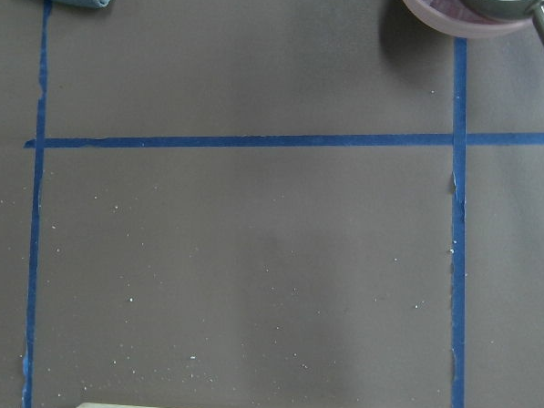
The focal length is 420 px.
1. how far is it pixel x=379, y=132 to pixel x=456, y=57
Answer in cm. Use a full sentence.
The distance of pixel x=379, y=132 from pixel x=456, y=57 is about 9.0 centimeters.
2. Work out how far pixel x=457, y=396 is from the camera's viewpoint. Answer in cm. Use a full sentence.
The estimated depth of pixel x=457, y=396 from the camera is 35.3 centimeters.
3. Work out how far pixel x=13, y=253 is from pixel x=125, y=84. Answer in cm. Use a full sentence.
Measured in 3D, the distance from pixel x=13, y=253 to pixel x=125, y=84 is 20.7 centimeters.
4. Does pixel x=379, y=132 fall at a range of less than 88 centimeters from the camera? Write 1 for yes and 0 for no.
1
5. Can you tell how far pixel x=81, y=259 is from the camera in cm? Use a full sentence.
Judging by eye, pixel x=81, y=259 is 41.5 centimeters from the camera.
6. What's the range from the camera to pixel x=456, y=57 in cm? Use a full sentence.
Pixel x=456, y=57 has a depth from the camera of 36.0 centimeters.
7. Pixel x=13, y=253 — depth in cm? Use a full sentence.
Looking through the camera, pixel x=13, y=253 is about 42.8 centimeters away.
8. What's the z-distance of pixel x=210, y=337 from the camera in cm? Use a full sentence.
Pixel x=210, y=337 is at a depth of 39.1 centimeters.
